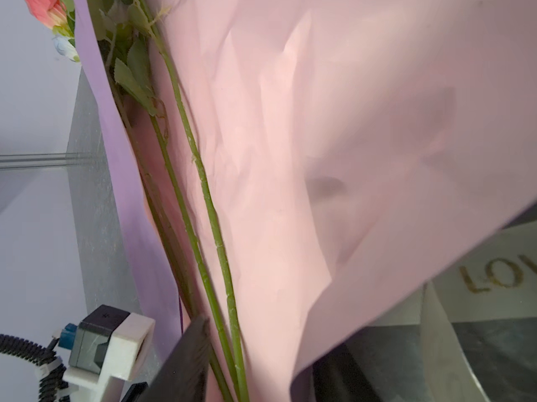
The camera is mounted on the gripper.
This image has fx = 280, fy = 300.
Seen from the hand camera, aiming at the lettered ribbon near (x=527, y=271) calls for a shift up.
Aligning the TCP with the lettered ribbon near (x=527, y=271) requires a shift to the right.
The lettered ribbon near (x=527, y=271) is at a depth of 88 millimeters.
